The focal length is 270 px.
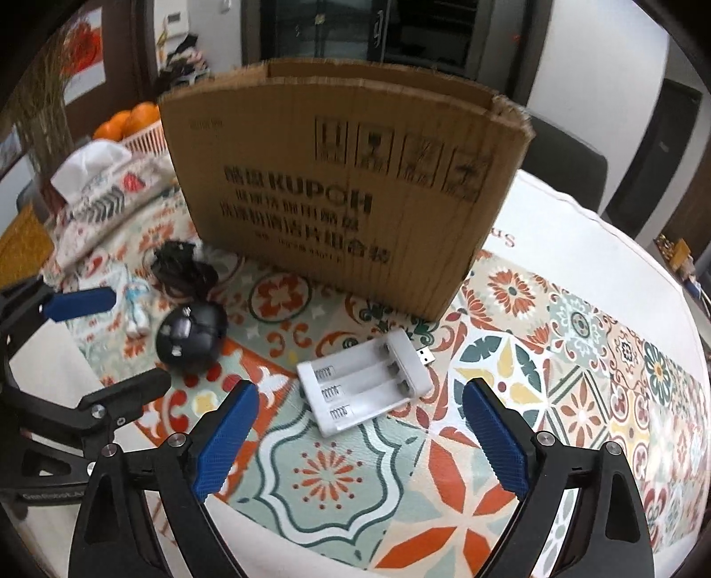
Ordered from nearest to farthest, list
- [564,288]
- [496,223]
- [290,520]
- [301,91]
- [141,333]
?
[301,91], [290,520], [141,333], [564,288], [496,223]

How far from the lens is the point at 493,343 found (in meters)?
0.196

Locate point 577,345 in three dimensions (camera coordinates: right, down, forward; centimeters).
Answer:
(21.0, 3.7, 20.0)

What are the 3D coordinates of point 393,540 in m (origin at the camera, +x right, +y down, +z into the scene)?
(0.019, 0.136, 0.115)

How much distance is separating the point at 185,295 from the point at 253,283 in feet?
0.211

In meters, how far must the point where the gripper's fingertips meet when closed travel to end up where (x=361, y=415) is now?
0.036

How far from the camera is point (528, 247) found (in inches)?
10.71

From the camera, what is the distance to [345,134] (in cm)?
10.6

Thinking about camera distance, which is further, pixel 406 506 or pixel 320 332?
pixel 320 332

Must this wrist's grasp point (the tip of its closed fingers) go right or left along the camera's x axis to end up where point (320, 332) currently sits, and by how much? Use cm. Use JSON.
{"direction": "left", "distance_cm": 2.9}

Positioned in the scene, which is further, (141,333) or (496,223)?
(496,223)

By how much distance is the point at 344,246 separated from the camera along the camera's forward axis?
6.60 inches

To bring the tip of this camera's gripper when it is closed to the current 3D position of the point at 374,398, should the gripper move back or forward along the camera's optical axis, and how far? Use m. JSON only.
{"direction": "forward", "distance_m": 0.030}

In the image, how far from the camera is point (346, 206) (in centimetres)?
14.1

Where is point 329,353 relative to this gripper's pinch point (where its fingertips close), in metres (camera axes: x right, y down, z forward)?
(-0.022, -0.005, 0.053)

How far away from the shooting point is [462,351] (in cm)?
19.1

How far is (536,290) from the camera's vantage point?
0.233 meters

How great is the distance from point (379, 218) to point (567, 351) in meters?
0.207

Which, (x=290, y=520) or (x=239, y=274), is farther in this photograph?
(x=239, y=274)

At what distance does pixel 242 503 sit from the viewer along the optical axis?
0.121 meters

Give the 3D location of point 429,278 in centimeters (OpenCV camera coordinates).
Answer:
(4.2, -1.7, 16.3)

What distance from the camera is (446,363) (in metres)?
0.185

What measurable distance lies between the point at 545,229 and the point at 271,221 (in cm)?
34.3

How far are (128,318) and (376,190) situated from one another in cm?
21.4

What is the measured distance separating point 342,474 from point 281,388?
0.066 metres

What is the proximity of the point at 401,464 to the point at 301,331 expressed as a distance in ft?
0.365

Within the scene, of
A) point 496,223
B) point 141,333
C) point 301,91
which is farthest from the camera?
point 496,223
